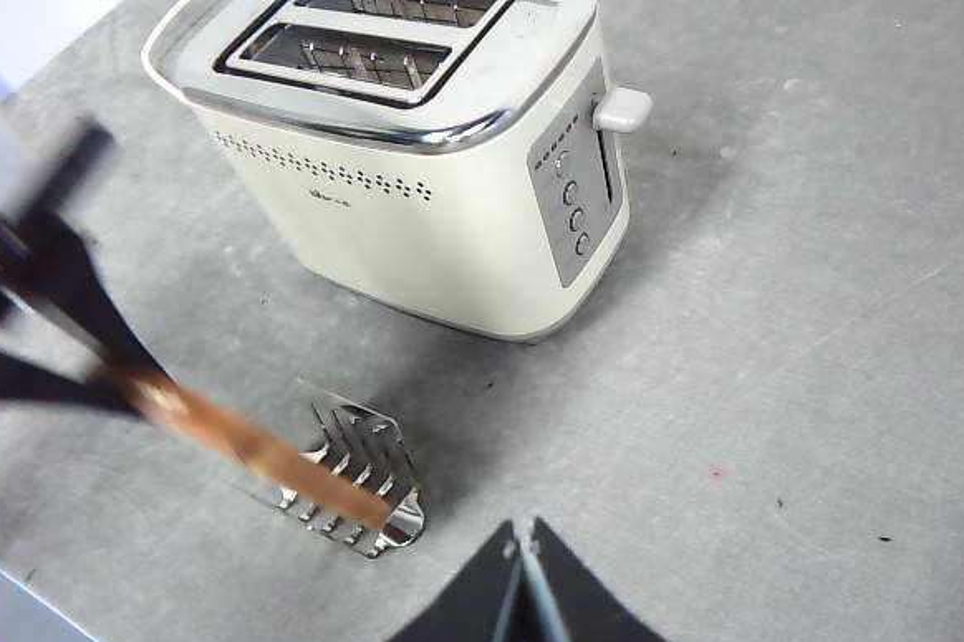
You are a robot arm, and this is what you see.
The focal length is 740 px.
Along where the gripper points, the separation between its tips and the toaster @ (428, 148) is 277 mm.
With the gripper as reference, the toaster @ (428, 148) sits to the left.
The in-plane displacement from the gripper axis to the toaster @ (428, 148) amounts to 47 mm left and 52 mm up.
